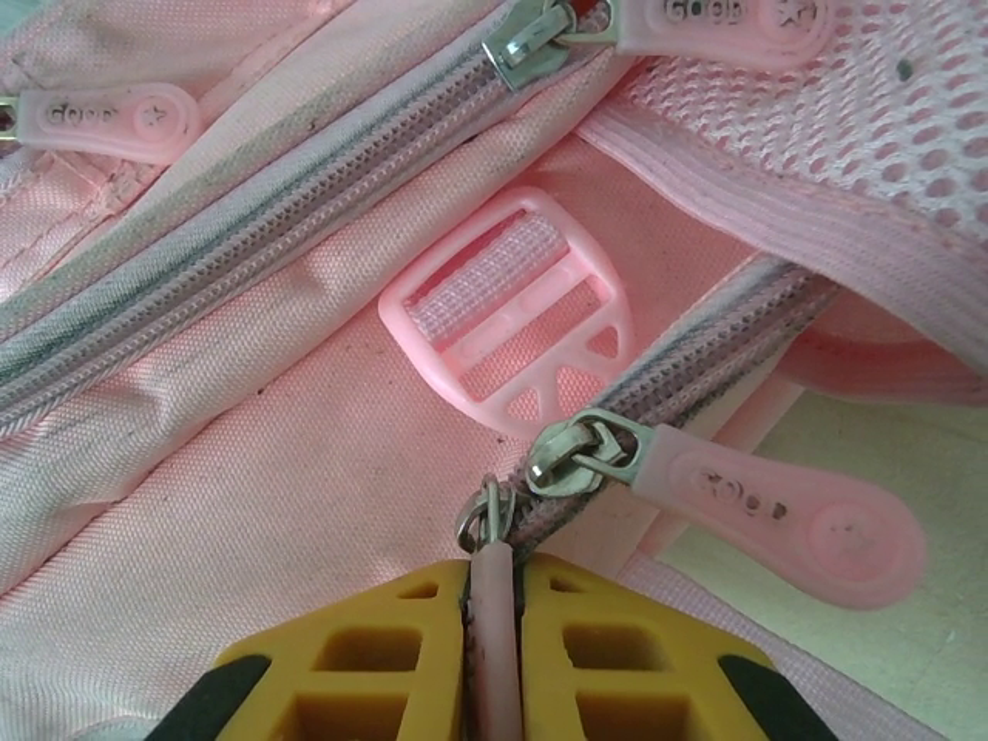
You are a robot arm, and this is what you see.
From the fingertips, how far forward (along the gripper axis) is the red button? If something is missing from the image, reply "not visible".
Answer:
not visible
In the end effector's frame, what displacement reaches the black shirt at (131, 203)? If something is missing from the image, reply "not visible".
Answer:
not visible
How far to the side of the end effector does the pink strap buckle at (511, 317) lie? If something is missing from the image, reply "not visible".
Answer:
0.3 cm right
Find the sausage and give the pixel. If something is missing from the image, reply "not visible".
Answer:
not visible
